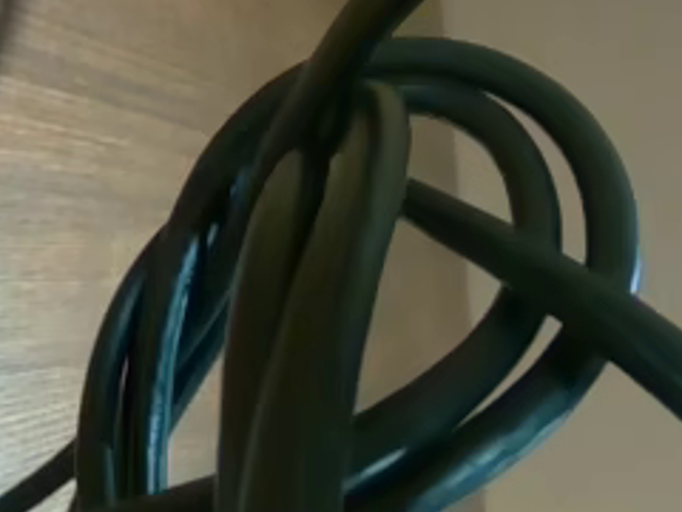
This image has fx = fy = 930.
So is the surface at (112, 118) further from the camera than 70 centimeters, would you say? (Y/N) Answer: N
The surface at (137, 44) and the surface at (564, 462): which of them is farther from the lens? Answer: the surface at (564, 462)
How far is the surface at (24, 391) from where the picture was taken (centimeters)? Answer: roughly 29.8 centimeters
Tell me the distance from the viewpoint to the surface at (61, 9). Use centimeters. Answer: roughly 33.5 centimeters
